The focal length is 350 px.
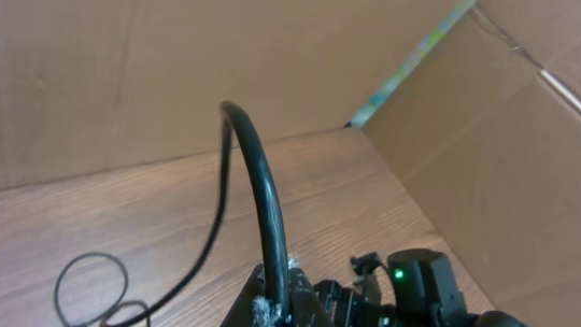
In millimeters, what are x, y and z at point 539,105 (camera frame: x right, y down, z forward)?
(553, -128, 778)

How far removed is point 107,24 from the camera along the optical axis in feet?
1.344

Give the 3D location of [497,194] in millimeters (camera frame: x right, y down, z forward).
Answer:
(513, 76, 870)

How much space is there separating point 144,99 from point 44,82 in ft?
0.461

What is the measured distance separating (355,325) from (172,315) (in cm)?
28.8

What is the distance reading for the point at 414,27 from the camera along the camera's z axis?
2.614ft

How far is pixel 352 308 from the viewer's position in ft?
1.508

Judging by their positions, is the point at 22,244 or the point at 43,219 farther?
the point at 43,219

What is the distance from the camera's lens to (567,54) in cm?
72.8

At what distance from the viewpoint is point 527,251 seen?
0.842 meters

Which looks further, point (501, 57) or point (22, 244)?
point (501, 57)

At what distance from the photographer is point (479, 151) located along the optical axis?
885 millimetres

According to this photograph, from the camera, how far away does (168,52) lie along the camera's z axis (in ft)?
1.615

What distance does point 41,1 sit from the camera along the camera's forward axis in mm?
352

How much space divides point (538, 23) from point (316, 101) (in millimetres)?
506

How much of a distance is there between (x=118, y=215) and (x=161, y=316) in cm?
18.9

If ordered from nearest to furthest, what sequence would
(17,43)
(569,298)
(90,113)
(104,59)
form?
(17,43) → (104,59) → (90,113) → (569,298)

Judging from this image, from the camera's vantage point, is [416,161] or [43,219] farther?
[416,161]

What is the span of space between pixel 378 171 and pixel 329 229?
1.010 feet

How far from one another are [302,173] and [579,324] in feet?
2.320

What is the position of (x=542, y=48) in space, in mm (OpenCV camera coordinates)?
(546, -248, 757)

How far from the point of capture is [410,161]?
1.028 m

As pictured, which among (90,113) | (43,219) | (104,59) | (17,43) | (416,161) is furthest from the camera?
(416,161)
